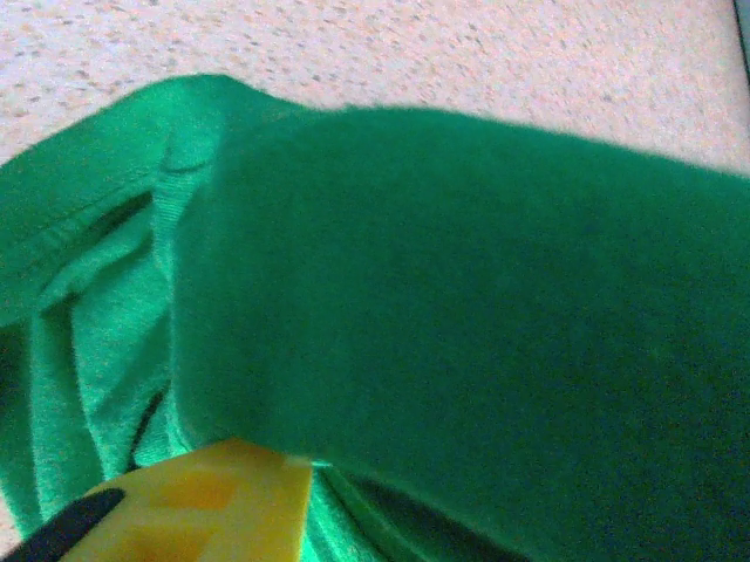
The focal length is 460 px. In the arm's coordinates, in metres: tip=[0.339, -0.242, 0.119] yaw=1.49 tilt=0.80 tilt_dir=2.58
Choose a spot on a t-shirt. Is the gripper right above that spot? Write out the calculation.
T-shirt: at (469, 294)
Where the gripper would land: (381, 447)
Gap right in the image ≈ 0.004 m
Gap up in the image ≈ 0.028 m
Image right, in the arm's axes = (cos(yaw), sin(yaw)) = (cos(1.49), sin(1.49)) = (0.081, 0.997)
Image up, in the arm's axes = (-sin(yaw), cos(yaw)) = (-0.997, 0.081)
Move = gap right * image right + gap up * image up = 0.004 * (0.081, 0.997) + 0.028 * (-0.997, 0.081) = (-0.028, 0.006) m
Goal = tip + move = (0.339, -0.242) + (-0.028, 0.006) = (0.311, -0.236) m
Length of the move = sqrt((-0.028)^2 + 0.006^2) = 0.029 m
Lined up (within 0.02 m)? 0.029 >= 0.02, so no
